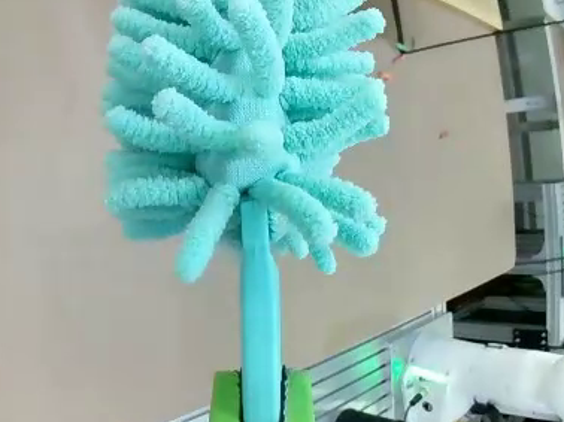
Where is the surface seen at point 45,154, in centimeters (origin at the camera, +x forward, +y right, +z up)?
(40.0, -18.6, 4.8)

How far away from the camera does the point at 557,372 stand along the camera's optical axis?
0.771 meters

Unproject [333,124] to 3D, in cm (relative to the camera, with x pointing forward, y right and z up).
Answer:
(15.6, 1.5, 2.5)

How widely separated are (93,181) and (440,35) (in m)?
0.670

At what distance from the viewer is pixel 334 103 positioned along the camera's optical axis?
15.9 cm

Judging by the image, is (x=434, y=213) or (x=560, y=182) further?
(x=560, y=182)

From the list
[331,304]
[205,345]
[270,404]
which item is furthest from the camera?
[331,304]

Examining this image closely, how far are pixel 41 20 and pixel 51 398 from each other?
0.313m

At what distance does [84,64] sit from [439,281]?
0.617 meters

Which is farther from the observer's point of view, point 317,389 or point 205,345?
point 317,389

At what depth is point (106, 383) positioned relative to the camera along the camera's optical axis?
42.8cm

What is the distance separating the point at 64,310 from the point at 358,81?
1.102ft

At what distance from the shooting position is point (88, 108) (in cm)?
42.8

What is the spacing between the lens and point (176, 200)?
14.8 cm

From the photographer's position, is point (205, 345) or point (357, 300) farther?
point (357, 300)

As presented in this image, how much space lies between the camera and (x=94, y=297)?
425 mm

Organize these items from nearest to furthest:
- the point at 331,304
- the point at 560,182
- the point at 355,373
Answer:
the point at 331,304, the point at 355,373, the point at 560,182

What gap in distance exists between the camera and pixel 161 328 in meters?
0.470

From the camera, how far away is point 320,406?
83.8 cm

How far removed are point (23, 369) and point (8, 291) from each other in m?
0.063

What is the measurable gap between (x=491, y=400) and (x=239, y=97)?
922mm

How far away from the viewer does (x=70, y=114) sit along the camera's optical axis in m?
0.416

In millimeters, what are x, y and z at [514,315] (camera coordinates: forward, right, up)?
(2362, 1100, -469)
